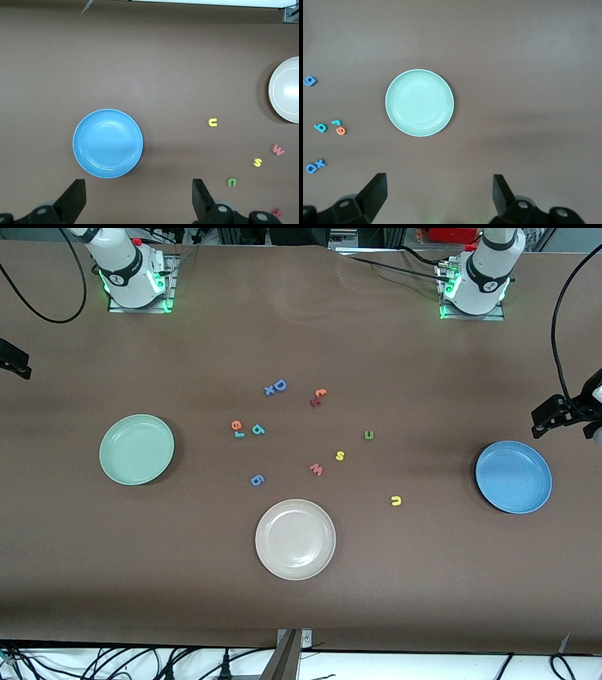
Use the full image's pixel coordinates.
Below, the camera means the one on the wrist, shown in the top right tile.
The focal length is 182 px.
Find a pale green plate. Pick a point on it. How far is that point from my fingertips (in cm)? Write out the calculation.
Where the fingertips would meet: at (441, 178), depth ≈ 16.4 cm
Pale green plate: at (420, 103), depth ≈ 54.4 cm
Forward = object depth - fingertip depth = 54.4 - 16.4 = 38.0 cm
Right of the fingertips ≈ -8.9 cm
Down from the fingertips ≈ -8.8 cm
Total distance = √(forward² + right² + down²) = √(38.0² + (-8.9)² + (-8.8)²) = 40.0 cm
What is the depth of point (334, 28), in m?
0.50
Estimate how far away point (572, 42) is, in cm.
52.1
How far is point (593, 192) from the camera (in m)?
0.62
